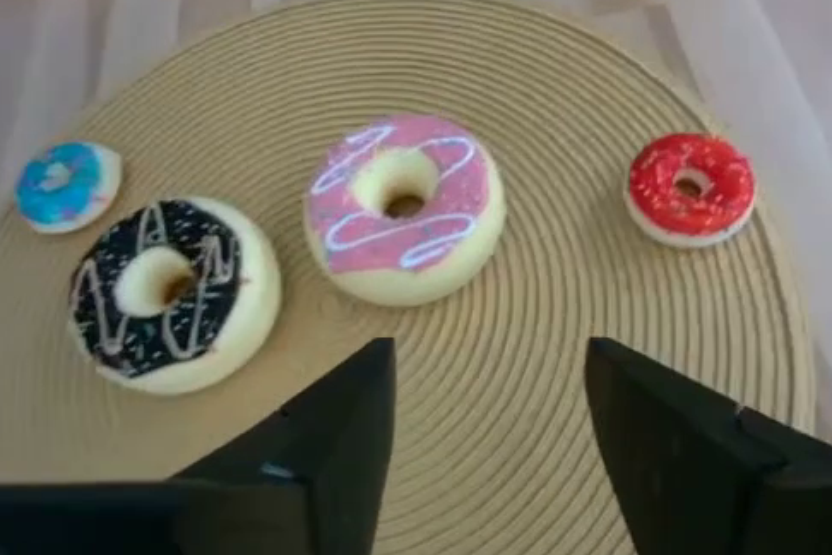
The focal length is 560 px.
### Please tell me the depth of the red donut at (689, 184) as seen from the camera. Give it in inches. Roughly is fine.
9 inches.

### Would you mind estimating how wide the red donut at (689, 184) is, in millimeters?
47 millimeters.

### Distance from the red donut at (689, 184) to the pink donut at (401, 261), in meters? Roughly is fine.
0.12 meters.

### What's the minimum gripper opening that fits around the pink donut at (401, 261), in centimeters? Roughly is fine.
8 centimeters.

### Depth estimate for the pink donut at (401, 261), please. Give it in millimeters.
207 millimeters.

